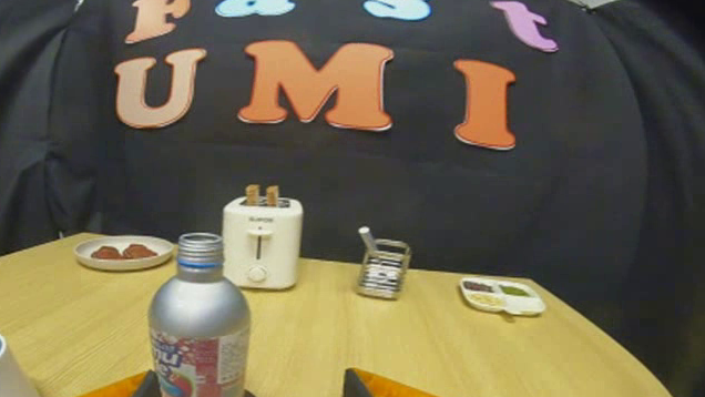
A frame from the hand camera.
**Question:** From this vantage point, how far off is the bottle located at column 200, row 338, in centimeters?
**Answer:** 17.2 cm.

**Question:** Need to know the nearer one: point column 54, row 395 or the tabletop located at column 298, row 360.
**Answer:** Point column 54, row 395.

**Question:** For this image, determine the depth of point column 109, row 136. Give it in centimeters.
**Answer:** 82.3 cm.

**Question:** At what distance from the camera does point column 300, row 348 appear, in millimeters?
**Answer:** 389 mm.

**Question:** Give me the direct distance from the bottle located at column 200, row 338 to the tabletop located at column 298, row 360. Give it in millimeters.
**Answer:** 220 mm.

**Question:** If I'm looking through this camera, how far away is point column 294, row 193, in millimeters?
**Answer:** 830 mm.

